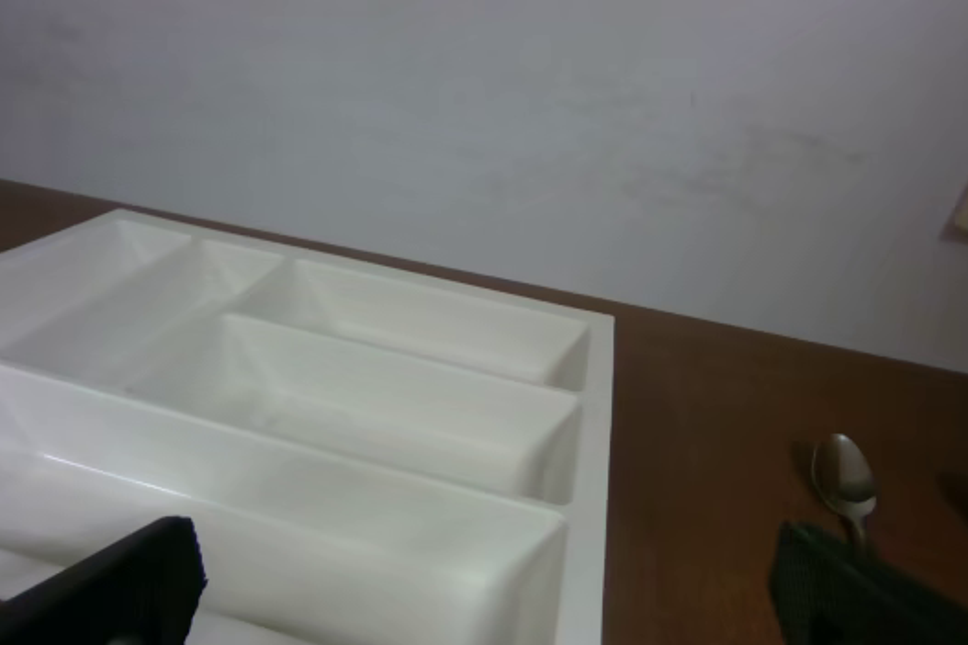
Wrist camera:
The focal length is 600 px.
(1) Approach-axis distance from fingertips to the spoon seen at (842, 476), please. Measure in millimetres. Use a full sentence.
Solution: Along where the gripper points, the separation between its tips and the spoon seen at (842, 476) is 242 mm.
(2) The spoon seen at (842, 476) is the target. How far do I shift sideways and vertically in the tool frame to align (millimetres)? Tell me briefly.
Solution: Move 235 mm to the right and 178 mm down.
